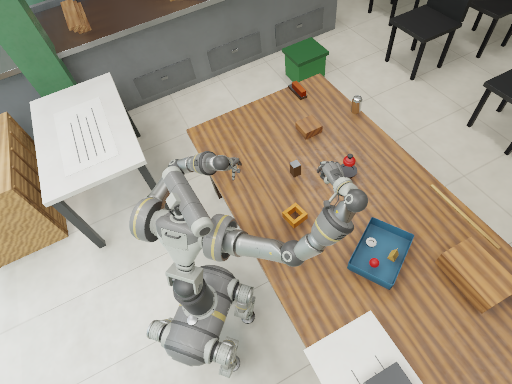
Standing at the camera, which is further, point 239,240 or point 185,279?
point 185,279

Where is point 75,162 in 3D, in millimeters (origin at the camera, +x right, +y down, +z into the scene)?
(-1260, -206, 2331)

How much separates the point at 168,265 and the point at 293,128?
1410mm

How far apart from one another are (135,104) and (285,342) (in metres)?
2.929

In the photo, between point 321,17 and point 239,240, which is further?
point 321,17

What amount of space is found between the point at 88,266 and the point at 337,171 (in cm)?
234.0

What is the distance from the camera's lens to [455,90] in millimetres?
3360

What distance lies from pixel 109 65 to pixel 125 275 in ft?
6.797

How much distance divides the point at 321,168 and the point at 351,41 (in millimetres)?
3513

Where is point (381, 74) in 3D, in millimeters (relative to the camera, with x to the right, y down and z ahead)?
(1364, -1277, 3628)

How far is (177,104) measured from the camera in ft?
12.195

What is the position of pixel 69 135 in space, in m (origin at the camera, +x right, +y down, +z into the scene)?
(-1.399, -0.424, 2.504)

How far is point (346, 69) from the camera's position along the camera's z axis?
12.284 ft

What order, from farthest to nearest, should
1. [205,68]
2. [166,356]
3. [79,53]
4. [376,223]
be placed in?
[205,68]
[79,53]
[166,356]
[376,223]

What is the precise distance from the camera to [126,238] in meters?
2.780

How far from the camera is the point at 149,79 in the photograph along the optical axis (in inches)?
140.72

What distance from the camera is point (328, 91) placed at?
2.446 metres

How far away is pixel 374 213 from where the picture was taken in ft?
5.988

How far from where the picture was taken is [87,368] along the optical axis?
2.227 meters

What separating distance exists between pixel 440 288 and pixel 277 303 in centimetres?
110.3

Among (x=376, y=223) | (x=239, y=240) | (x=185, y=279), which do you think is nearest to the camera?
(x=239, y=240)

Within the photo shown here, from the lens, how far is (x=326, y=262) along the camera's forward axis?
66.71 inches
